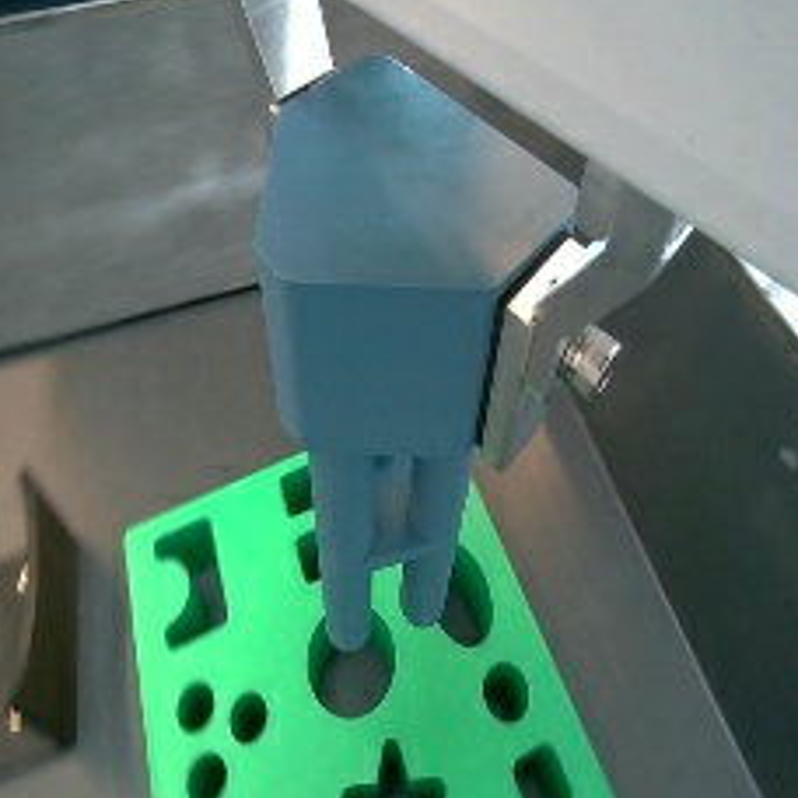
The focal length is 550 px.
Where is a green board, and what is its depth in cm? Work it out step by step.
Pixel: (264, 736)
Edges: (145, 699), (548, 654)
Span in the image = √((548 - 145)² + (699 - 654)²) = 406 px
True span ≈ 23.7 cm
Depth = focal length × true span / span in the image = 550 × 23.7 / 406 = 32.1 cm
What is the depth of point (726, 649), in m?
0.348
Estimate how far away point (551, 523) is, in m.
0.417
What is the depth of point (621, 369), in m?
0.416
